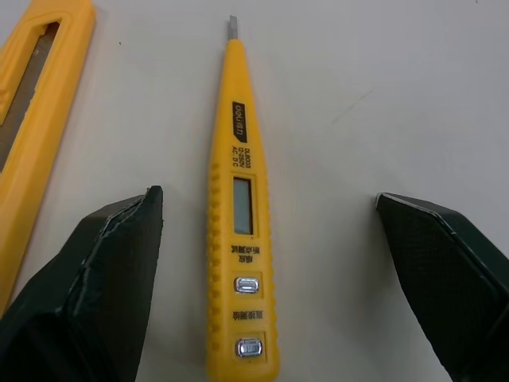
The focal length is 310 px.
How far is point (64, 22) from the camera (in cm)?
12.5
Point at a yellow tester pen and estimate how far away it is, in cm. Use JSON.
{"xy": [242, 353], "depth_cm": 7.5}
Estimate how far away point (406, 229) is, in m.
0.083
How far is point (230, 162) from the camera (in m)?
0.093
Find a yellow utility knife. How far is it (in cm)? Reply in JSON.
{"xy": [43, 53], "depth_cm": 12.6}
